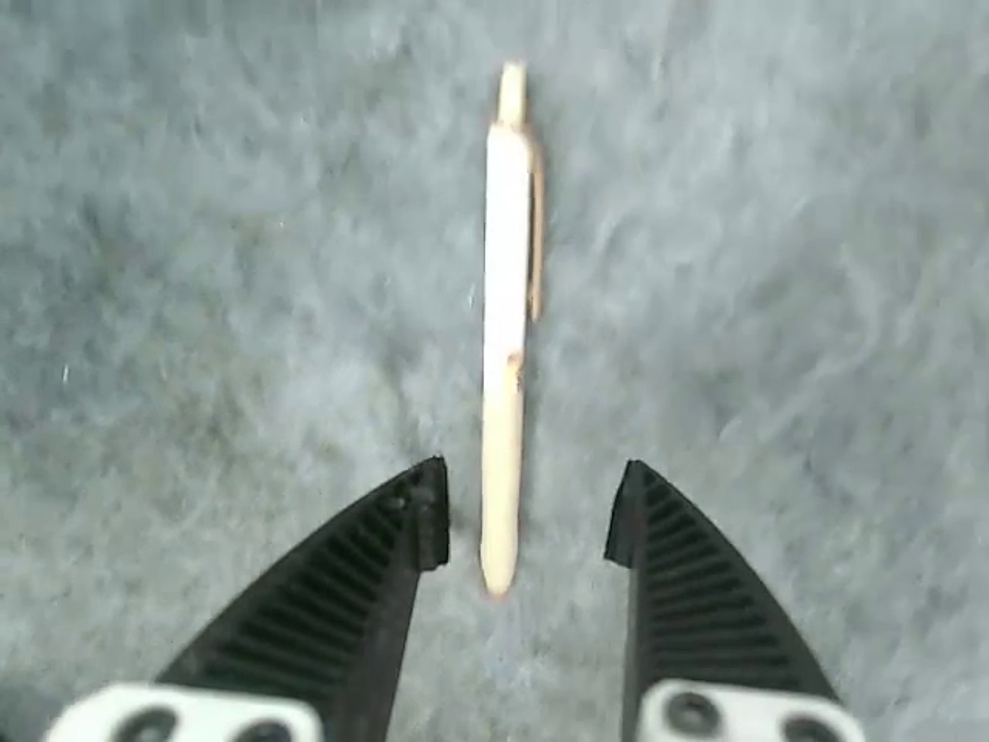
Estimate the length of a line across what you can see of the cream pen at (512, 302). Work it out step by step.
True size ≈ 14.8 cm
Edges: (508, 589), (517, 62)
Apparent size = √((517 − 508)² + (589 − 62)²) = 527 px
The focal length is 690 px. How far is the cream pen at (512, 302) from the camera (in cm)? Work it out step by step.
Distance from the camera = focal length × true size ÷ apparent size = 690 × 14.8 ÷ 527 = 19.4 cm
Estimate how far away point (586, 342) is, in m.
0.190
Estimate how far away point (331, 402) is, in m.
0.193
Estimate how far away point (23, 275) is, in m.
0.178
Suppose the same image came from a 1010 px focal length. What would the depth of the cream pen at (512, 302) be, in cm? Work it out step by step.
Distance from the camera = focal length × true size ÷ apparent size = 1010 × 14.8 ÷ 527 = 28.4 cm
